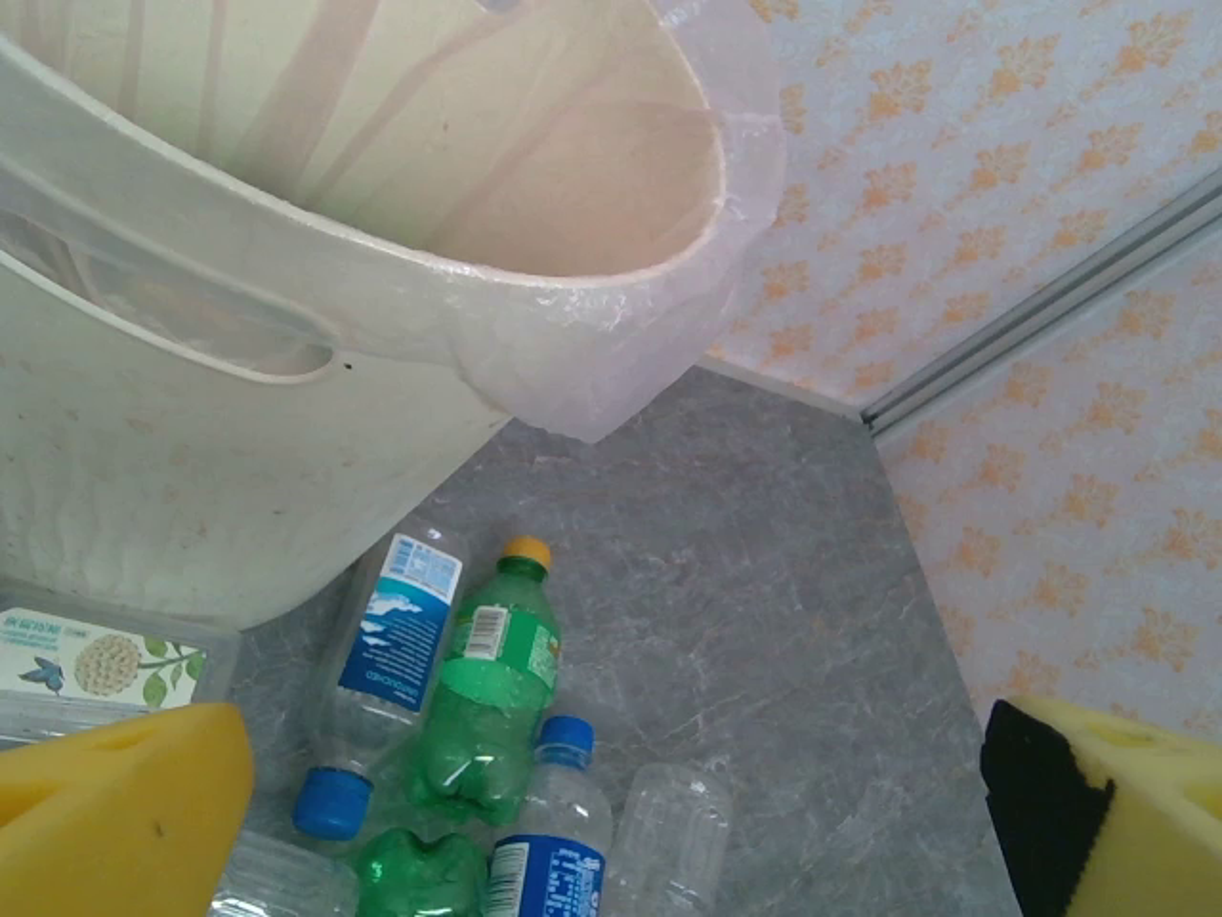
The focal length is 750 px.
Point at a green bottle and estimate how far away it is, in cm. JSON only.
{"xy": [468, 768], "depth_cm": 35.9}
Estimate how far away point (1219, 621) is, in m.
0.63
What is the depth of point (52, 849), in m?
0.06
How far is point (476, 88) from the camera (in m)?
0.35
